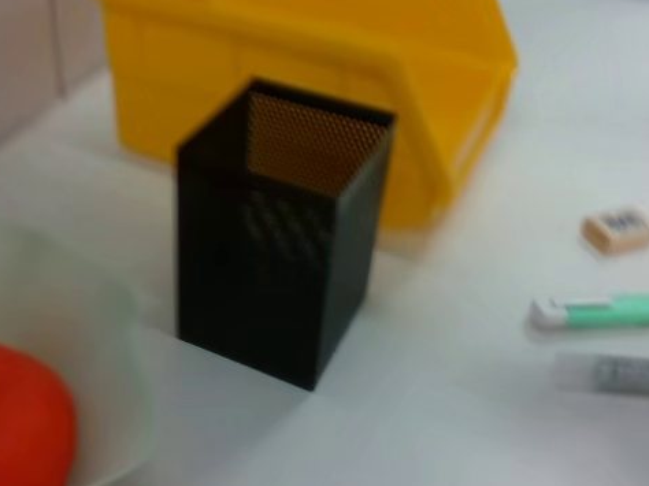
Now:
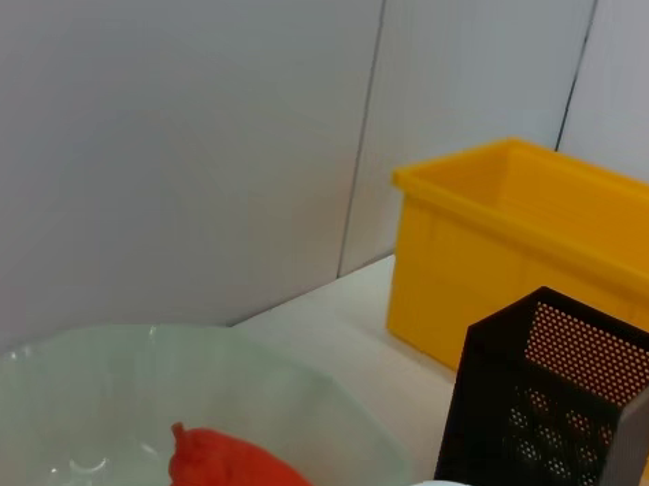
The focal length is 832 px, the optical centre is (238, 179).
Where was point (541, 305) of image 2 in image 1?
[256, 96]
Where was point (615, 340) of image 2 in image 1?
[329, 116]
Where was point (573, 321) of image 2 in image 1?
[288, 105]
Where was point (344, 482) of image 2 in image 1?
[80, 340]
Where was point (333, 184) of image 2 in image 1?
out of view
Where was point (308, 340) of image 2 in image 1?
[36, 178]
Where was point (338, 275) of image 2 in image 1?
[62, 95]
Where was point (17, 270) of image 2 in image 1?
out of view
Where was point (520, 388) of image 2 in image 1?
[238, 198]
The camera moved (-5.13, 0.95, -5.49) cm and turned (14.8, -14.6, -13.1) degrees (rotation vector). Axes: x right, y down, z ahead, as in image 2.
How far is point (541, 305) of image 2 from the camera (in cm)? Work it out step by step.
Match in image 1: (256, 96)
Lens distortion: small
Corrected for the turn = (256, 96) rotated by (-14.8, 14.6, 13.1) degrees = (469, 345)
Shift in x = 469 - 541 = -72 px
Pixels from centre = 469 - 238 = 231 px
Depth = (focal length * move right - pixels from centre * move ahead) / shift = (832 * (-5.13) - 231 * (-5.49)) / (-72) = (-4268.16 - (-1268.19)) / (-72) = -2999.97 / (-72) = 41.7 cm
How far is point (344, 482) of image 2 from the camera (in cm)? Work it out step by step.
Match in image 1: (80, 340)
Lens distortion: small
Corrected for the turn = (80, 340) rotated by (-14.8, 14.6, 13.1) degrees = (229, 554)
Shift in x = 229 - 344 = -115 px
Pixels from centre = 229 - 238 = -9 px
Depth = (focal length * move right - pixels from centre * move ahead) / shift = (832 * (-5.13) - (-9) * (-5.49)) / (-115) = (-4268.16 - 49.41) / (-115) = -4317.57 / (-115) = 37.5 cm
